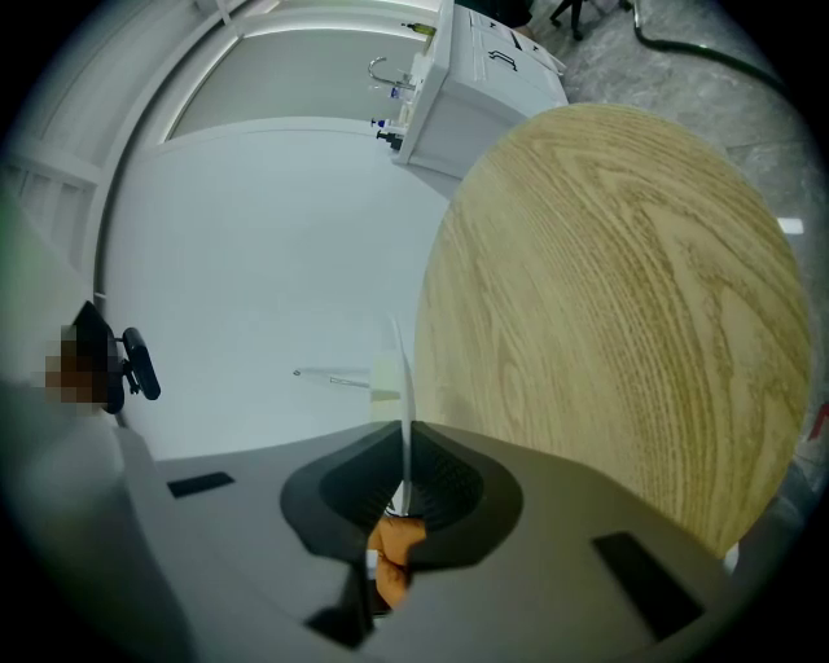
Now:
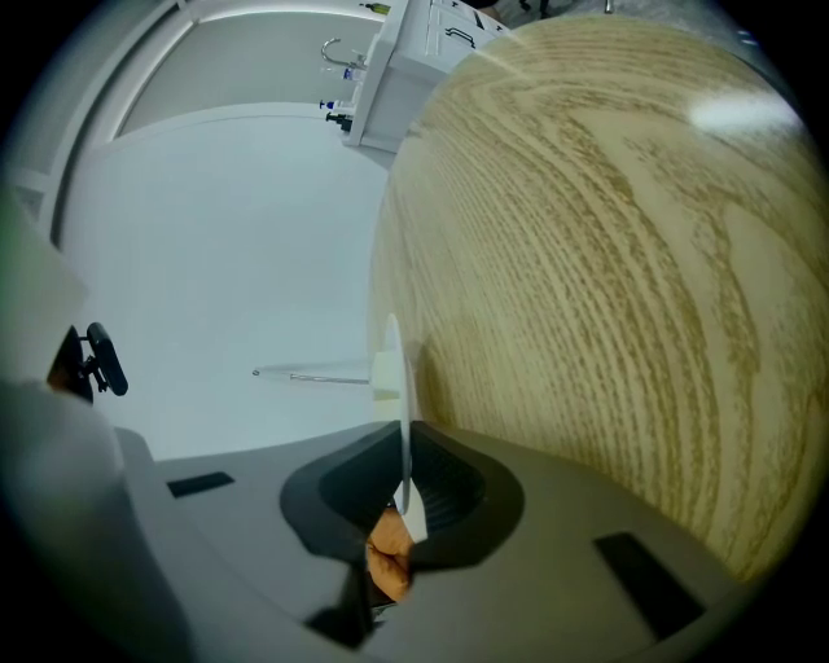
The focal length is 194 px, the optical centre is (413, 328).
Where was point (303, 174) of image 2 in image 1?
[355, 189]
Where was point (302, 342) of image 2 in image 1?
[344, 347]
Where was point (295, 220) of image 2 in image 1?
[346, 232]
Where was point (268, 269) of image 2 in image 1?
[318, 276]
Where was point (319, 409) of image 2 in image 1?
[352, 413]
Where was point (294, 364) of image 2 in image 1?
[334, 367]
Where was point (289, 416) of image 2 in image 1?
[322, 416]
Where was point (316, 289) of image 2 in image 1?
[362, 298]
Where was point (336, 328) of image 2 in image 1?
[377, 336]
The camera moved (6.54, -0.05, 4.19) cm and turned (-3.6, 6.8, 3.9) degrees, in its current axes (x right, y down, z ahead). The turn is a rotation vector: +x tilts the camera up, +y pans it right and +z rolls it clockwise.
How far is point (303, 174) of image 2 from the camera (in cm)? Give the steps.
Same point in image 1: (355, 189)
Lens distortion: too large to triangulate
Depth by eye ≈ 59.1 cm
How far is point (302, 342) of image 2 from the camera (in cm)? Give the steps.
Same point in image 1: (344, 347)
Lens distortion: too large to triangulate
Depth by eye ≈ 73.4 cm
